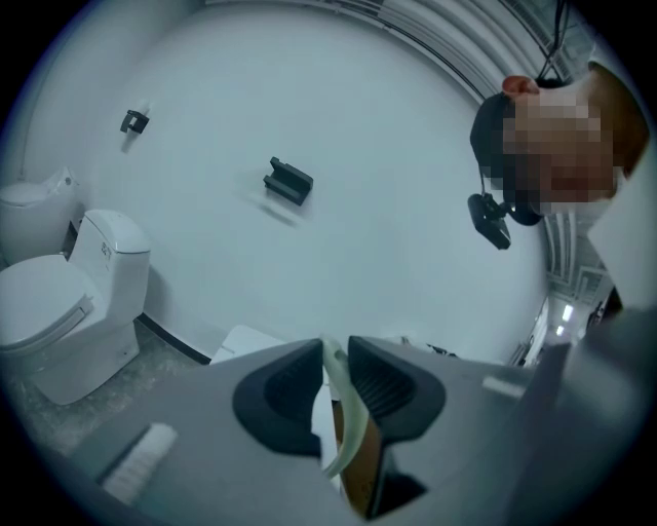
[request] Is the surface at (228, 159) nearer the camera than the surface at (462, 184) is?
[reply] Yep.
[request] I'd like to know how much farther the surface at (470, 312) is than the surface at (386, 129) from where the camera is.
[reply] 27 cm.
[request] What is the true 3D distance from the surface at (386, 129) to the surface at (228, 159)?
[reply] 73 cm.
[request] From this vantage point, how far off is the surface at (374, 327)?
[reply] 74 cm.
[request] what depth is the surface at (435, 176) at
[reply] 65 cm.
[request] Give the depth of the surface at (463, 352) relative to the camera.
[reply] 93 cm.
